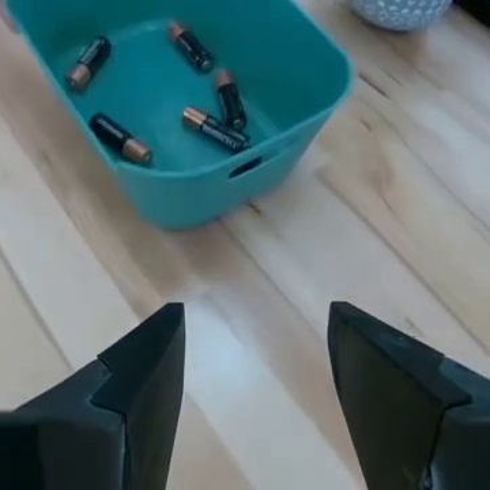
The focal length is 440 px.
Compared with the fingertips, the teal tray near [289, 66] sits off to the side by 3.9 centimeters to the right.
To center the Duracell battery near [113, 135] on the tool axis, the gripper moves 7.5 centimeters to the left and 2.2 centimeters up.
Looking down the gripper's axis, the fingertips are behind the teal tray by 21.1 centimeters.
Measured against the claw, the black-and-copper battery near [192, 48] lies left.
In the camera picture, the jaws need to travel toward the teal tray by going up.
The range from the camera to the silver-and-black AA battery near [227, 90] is 31.3 centimeters.
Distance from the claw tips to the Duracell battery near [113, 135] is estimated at 21.7 centimeters.
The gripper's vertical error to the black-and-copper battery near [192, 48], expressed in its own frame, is 8.0 centimeters up.
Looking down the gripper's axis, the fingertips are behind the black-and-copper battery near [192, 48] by 26.9 centimeters.
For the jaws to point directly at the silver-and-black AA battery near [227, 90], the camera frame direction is up.
